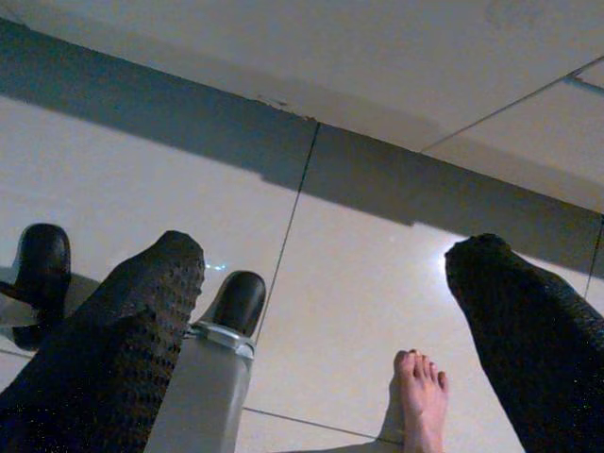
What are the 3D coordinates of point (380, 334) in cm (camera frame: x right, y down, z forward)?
(13.5, 19.0, 63.9)

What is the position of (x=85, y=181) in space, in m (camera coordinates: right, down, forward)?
(-0.339, -0.063, 0.592)

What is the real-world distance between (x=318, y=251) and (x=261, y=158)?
0.182m

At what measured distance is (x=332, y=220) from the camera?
63.9 centimetres

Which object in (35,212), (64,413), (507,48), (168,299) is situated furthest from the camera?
(35,212)

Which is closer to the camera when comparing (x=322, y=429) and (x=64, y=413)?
(x=64, y=413)

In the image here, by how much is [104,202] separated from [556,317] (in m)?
0.639

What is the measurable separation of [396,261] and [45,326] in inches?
22.04

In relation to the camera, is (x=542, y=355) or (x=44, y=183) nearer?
(x=542, y=355)

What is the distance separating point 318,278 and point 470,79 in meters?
0.382

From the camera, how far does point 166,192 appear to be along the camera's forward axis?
0.608m

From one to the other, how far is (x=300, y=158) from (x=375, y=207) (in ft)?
0.498

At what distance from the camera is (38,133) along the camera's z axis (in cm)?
58.7

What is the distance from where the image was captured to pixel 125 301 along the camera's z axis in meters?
0.067

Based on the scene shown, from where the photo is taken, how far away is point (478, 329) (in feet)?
0.283

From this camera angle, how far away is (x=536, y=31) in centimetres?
27.4

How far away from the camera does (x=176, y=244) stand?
0.088m

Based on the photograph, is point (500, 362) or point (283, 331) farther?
point (283, 331)

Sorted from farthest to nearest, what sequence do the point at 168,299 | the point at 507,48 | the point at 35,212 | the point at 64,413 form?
the point at 35,212
the point at 507,48
the point at 168,299
the point at 64,413

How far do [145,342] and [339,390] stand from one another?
62.6 centimetres

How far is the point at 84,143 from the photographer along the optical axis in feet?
1.950

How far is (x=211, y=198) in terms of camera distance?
617 millimetres

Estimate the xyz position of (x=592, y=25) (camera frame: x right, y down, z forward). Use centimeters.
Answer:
(19.7, -13.3, 25.5)
